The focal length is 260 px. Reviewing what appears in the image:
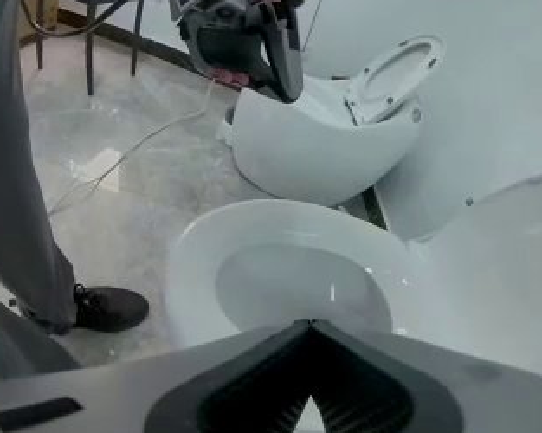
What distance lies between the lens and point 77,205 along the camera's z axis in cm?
71.6

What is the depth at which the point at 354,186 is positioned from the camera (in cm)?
100.8

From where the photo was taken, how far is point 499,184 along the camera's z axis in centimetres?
65.5

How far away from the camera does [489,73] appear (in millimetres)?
754

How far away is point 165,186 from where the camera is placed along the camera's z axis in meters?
0.904

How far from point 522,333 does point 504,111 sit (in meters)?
0.817

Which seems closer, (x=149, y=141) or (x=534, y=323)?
(x=534, y=323)

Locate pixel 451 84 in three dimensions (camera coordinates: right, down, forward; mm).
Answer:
(839, -625, 959)

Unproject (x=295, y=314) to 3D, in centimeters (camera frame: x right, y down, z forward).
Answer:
(5.1, 22.3, 57.7)

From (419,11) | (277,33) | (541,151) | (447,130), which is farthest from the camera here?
(419,11)

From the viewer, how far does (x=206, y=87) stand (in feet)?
4.735

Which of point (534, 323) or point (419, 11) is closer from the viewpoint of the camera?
point (534, 323)

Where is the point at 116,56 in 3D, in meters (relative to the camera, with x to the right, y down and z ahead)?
(-0.911, -0.884, 1.256)

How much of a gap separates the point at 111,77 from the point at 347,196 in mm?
1289

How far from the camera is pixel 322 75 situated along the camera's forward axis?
145.9 centimetres

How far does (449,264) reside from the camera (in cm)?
45.7

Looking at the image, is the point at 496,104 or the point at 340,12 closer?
the point at 496,104

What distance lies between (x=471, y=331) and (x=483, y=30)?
1325mm

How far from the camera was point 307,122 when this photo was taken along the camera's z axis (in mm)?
803

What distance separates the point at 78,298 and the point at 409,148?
1.109m

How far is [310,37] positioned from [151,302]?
4.963 ft

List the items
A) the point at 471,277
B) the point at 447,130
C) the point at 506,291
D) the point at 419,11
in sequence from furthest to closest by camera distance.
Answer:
the point at 419,11, the point at 447,130, the point at 471,277, the point at 506,291

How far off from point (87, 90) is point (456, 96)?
1649mm
